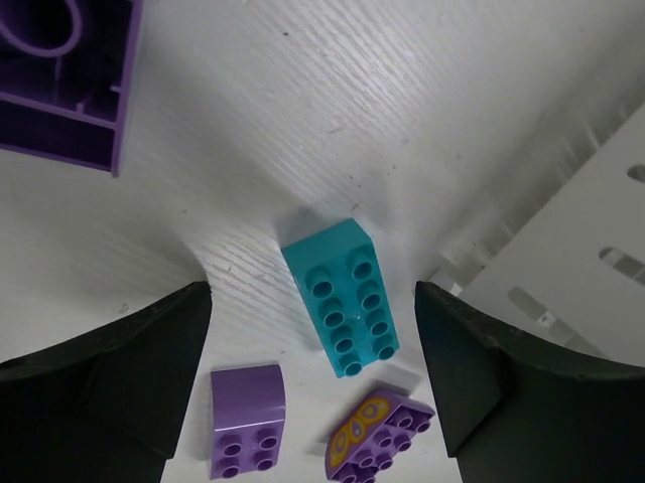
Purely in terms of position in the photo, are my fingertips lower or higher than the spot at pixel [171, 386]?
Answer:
higher
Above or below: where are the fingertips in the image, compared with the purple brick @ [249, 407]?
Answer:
above
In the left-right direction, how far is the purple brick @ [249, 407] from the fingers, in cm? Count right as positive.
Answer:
-2.7
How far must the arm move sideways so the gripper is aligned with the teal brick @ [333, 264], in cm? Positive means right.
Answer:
+0.9
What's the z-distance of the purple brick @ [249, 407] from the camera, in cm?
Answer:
17.1
